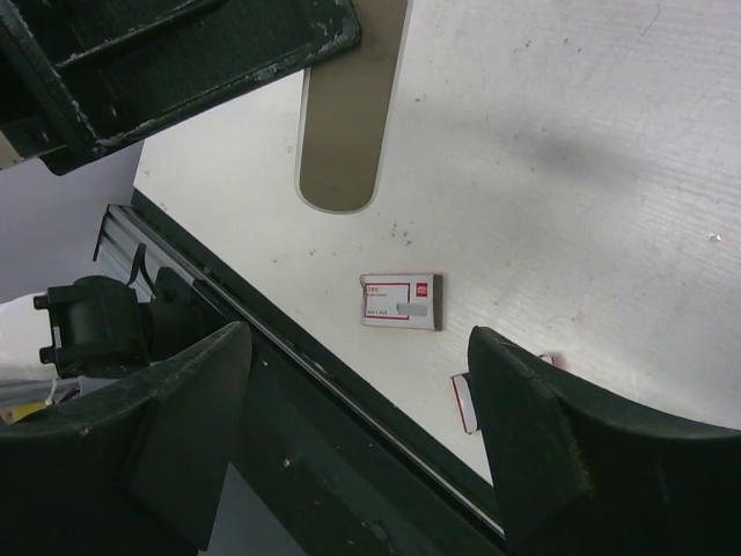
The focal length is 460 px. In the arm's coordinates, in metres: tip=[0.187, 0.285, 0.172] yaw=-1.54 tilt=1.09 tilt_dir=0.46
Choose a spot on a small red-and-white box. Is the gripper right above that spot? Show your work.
Small red-and-white box: pixel (402, 301)
Where the gripper would land: (536, 322)
Offset right in the picture: about -0.092 m
Offset up in the picture: about 0.013 m
Picture right, in the arm's axes = (cos(yaw), sin(yaw)) = (cos(-1.54), sin(-1.54)) = (0.031, -1.000)
Picture up, in the arm's axes = (-sin(yaw), cos(yaw)) = (1.000, 0.031)
Move = offset right * picture right + offset up * picture up = -0.092 * (0.031, -1.000) + 0.013 * (1.000, 0.031) = (0.010, 0.092) m
Goal = tip + move = (0.187, 0.285) + (0.010, 0.092) = (0.197, 0.377) m
Length of the move = sqrt(0.010^2 + 0.092^2) = 0.093 m
Lined up (within 0.02 m)? 0.093 >= 0.02, so no
